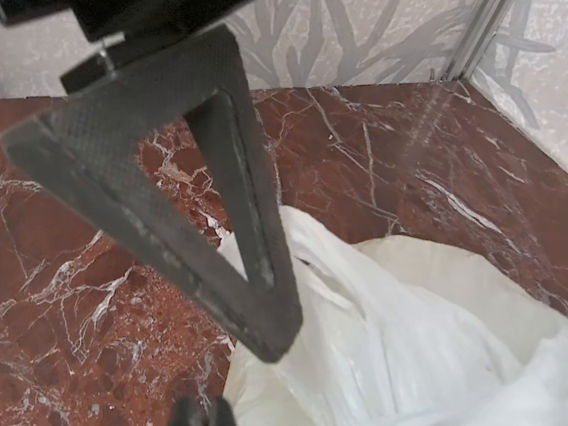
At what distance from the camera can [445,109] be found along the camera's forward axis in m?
0.71

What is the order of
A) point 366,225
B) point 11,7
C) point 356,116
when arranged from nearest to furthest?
point 11,7
point 366,225
point 356,116

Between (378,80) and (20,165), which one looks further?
(378,80)

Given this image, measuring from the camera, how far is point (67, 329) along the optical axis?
360mm

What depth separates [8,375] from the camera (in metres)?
0.33

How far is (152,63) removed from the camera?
0.10 meters

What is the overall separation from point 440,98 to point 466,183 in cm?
16.7

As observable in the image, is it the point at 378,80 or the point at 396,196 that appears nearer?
the point at 396,196

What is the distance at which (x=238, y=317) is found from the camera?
115 mm

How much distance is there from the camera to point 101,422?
33.0 cm

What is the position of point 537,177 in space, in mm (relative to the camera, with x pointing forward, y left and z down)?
(659, -300, -47)

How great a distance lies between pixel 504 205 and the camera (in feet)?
1.99

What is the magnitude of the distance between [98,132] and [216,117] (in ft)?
0.13

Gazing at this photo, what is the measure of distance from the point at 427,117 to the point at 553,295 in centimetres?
25.4

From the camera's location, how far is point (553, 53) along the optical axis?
711 millimetres

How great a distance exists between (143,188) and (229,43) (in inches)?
2.01

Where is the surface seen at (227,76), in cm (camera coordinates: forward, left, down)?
(12.5, 1.5, -3.4)

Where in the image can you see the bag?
(420, 379)
